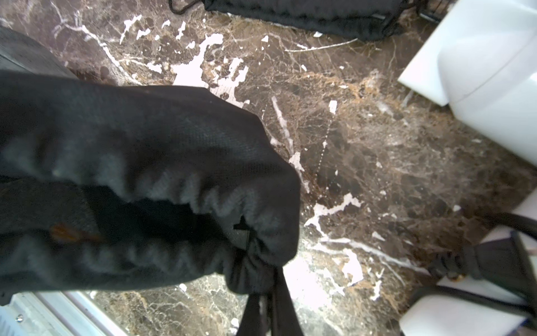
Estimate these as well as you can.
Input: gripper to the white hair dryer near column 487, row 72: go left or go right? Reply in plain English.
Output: My answer: right.
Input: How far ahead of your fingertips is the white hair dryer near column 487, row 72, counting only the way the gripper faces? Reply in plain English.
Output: 2.2 inches or so.
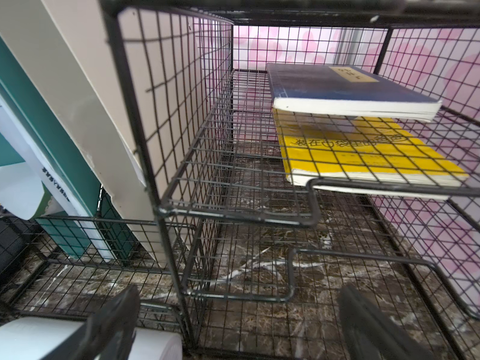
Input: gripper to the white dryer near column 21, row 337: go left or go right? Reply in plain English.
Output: My answer: left.
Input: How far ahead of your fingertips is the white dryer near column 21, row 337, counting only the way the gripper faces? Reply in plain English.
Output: 0.2 inches or so.
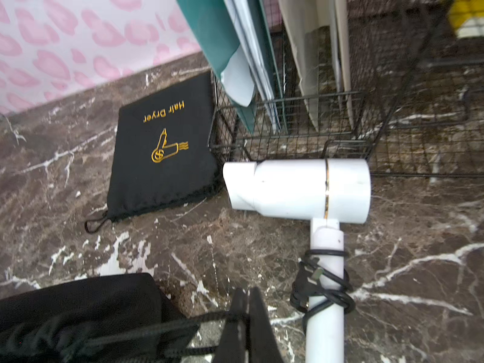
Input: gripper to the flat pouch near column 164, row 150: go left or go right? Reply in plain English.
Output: My answer: left.
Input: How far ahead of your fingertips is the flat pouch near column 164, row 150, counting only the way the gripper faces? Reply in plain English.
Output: 11.4 inches or so.
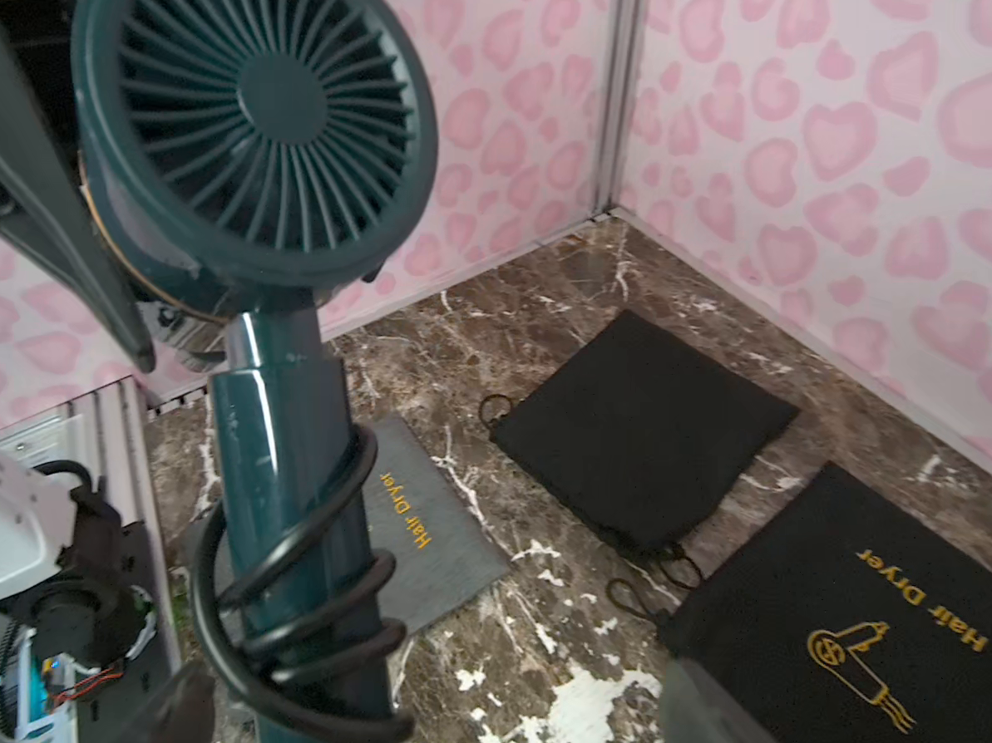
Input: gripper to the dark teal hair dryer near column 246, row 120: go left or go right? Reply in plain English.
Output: My answer: left.
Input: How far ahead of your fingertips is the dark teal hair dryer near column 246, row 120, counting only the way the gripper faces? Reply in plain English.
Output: 1.9 inches or so.
